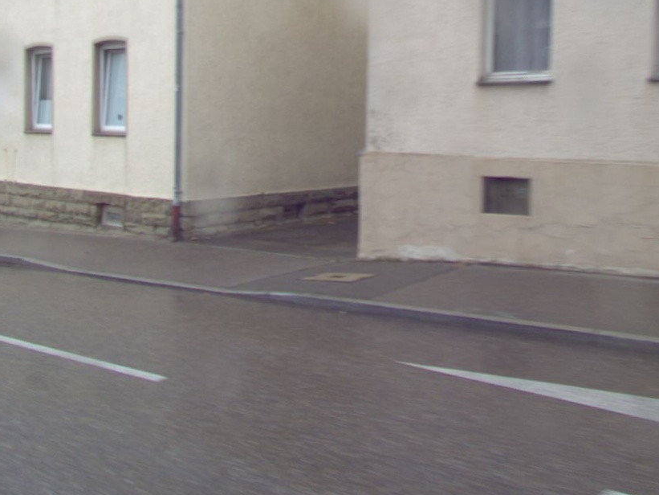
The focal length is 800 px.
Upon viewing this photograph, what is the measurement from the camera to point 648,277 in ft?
27.3

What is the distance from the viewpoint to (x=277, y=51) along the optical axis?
13.8 meters

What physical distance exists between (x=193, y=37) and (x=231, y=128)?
1638 mm

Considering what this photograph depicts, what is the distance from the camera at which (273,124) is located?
13.9m

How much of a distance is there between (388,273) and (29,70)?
880cm

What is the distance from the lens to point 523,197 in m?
9.20

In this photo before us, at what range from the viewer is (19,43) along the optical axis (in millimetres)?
14699

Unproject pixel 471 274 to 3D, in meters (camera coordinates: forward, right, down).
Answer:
(9.39, 1.62, 0.28)

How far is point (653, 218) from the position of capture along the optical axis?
27.1 ft

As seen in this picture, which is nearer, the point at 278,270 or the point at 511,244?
the point at 511,244

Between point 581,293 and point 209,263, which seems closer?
point 581,293

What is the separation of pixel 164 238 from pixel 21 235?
3.25 metres

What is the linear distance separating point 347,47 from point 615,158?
8.08 meters

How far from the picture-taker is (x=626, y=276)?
8.48 meters

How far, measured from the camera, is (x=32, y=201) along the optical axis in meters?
14.8

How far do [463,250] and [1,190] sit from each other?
995 cm

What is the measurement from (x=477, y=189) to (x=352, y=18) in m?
7.32

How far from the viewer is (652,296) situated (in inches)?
325

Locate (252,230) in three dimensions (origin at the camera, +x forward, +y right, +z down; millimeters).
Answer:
(13617, -1318, -296)

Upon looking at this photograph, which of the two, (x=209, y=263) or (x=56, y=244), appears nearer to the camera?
(x=209, y=263)

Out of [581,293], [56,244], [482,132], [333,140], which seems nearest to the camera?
[581,293]

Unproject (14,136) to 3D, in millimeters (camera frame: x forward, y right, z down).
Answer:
(15086, -6088, -2076)

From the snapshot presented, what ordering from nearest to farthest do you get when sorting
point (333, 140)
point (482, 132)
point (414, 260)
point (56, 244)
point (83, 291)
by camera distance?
point (482, 132) → point (414, 260) → point (56, 244) → point (83, 291) → point (333, 140)
